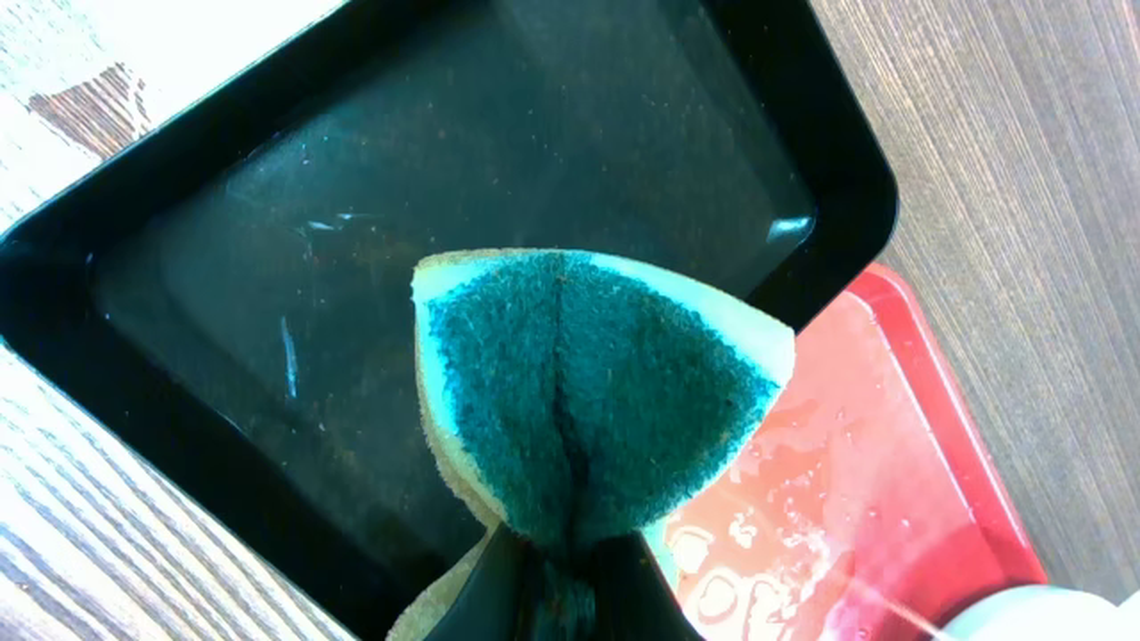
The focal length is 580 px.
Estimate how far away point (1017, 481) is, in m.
0.360
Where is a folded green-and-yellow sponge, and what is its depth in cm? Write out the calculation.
Pixel: (588, 385)
Edges: (601, 254), (610, 537)
Apparent size = √((610 - 601)² + (537 - 254)²) = 283 px
True size ≈ 4.0 cm
Depth = focal length × true size / apparent size = 580 × 4.0 / 283 = 8.2 cm
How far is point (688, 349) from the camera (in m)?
0.080
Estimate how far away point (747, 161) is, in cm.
26.1
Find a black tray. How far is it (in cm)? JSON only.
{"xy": [268, 212], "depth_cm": 19.9}
